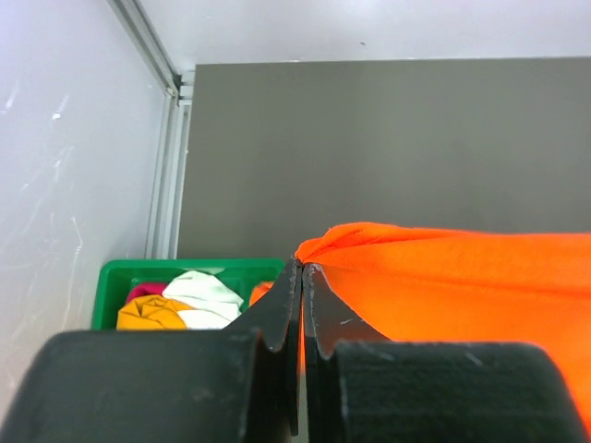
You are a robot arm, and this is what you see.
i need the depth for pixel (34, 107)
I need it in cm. 35.7
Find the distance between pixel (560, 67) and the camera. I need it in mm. 608
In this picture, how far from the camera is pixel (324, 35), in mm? 573
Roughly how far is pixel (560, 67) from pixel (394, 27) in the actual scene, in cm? 30.4
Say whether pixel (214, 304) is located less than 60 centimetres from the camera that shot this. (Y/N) Y
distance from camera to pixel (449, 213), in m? 0.540
